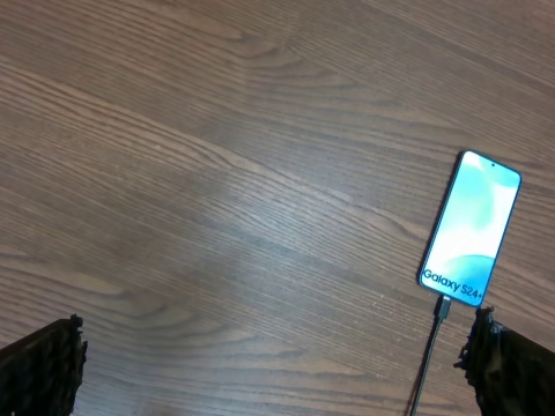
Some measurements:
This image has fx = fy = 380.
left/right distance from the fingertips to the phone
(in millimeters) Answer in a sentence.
My estimate is 219 mm right.
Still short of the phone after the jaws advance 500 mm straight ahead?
no
